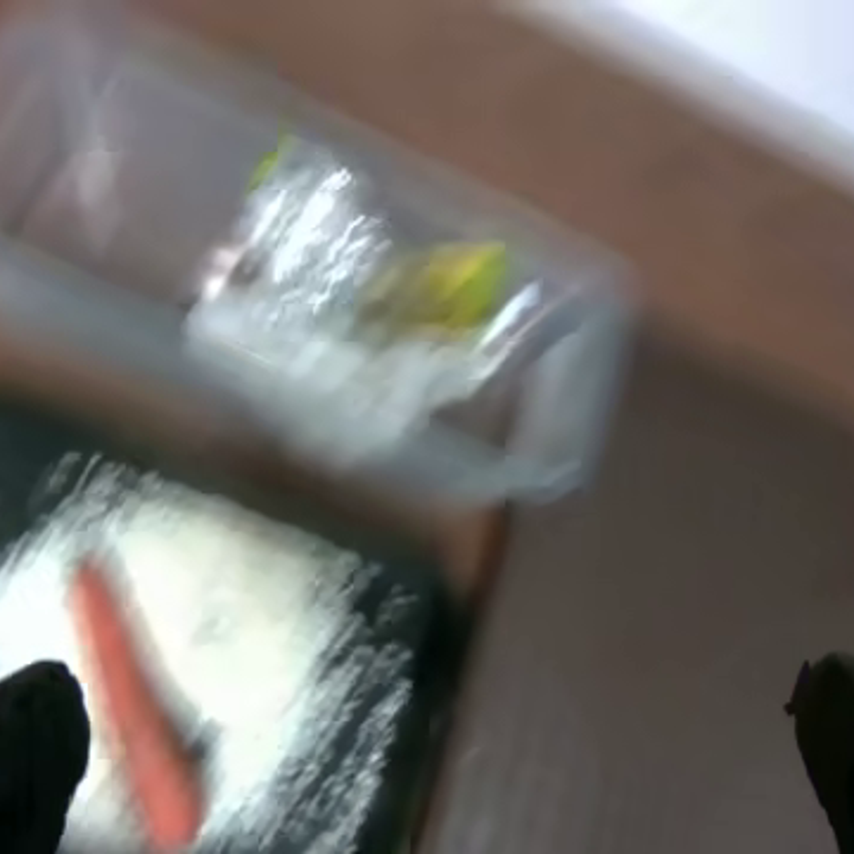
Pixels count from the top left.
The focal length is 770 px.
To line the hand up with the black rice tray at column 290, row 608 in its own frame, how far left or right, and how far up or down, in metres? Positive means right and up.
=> (-0.073, -0.182)
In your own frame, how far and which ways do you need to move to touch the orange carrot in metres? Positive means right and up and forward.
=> (-0.119, -0.204, 0.163)
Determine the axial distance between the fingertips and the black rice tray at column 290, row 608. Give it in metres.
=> 0.239
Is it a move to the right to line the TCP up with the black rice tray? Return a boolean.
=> False
